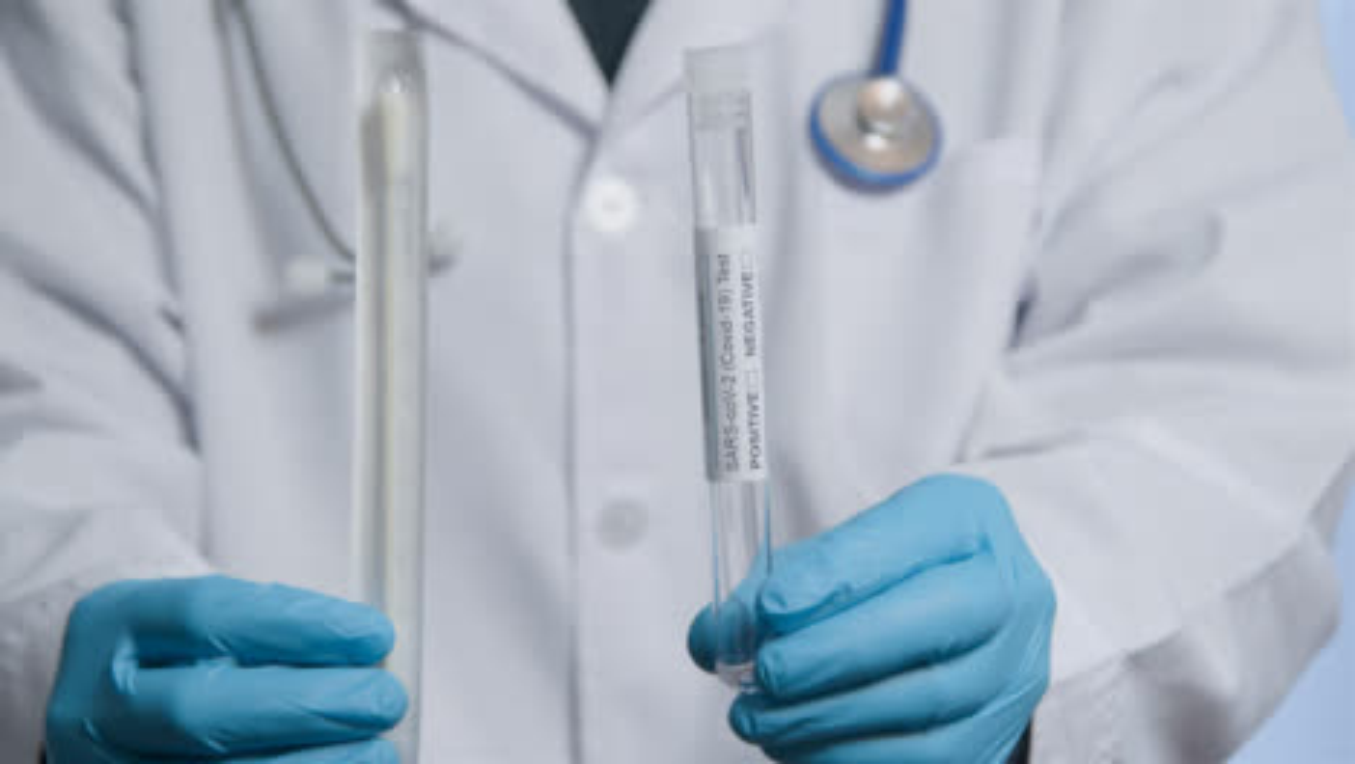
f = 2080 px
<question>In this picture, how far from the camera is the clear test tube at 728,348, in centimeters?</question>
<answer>49.3 centimeters, roughly.</answer>
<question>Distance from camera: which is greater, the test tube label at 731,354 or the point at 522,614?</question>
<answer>The point at 522,614 is the more distant one.</answer>
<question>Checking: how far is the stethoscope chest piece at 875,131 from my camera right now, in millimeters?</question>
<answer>Estimated at 632 millimeters.</answer>
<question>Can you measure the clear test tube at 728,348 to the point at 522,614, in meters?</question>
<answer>I'd say 0.165 meters.</answer>
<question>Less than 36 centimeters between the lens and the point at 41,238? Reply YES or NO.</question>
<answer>NO</answer>
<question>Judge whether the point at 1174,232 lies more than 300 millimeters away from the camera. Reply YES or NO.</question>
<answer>YES</answer>
